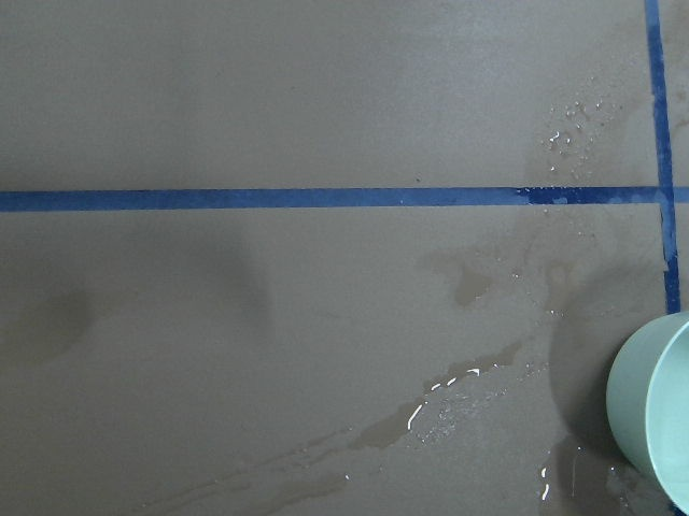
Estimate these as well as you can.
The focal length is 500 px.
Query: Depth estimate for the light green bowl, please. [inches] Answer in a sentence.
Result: The estimated depth of the light green bowl from the camera is 10 inches.
